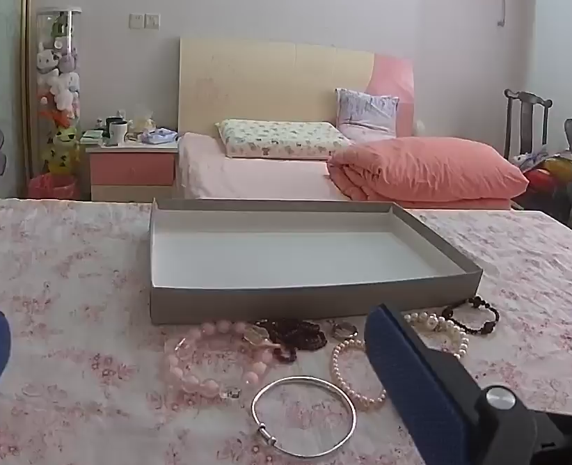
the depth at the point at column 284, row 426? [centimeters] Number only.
26
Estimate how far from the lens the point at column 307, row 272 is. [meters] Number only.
0.45
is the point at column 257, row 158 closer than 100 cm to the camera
no
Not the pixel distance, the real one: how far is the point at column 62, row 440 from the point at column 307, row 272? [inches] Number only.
12
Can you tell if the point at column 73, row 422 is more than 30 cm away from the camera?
no
